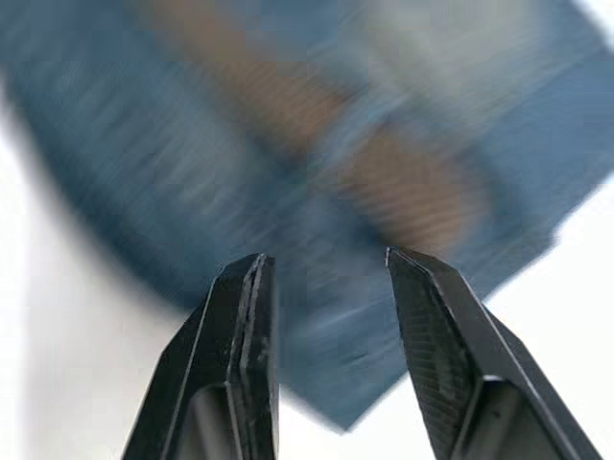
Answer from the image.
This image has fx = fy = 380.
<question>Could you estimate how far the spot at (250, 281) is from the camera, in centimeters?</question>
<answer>7.6 centimeters</answer>
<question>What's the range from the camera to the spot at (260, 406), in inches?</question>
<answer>2.4 inches</answer>
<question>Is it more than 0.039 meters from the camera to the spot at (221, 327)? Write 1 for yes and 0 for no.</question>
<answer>1</answer>
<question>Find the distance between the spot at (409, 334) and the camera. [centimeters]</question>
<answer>8.5 centimeters</answer>
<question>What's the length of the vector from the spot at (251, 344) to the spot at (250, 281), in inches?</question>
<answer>0.6 inches</answer>
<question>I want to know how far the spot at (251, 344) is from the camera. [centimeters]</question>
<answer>6.4 centimeters</answer>
